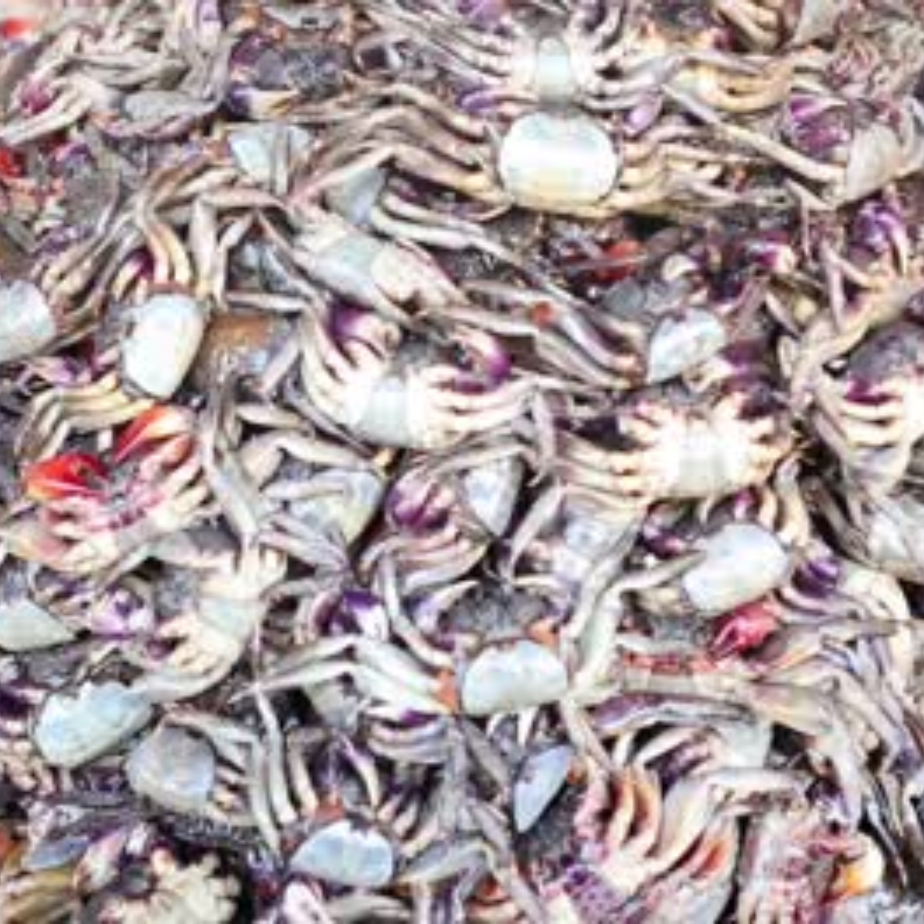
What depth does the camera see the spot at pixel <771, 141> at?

875mm.

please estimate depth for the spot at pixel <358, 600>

826mm.

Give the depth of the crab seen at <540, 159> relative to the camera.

842mm.

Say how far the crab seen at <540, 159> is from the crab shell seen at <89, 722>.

196mm.

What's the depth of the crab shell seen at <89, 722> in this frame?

832mm.

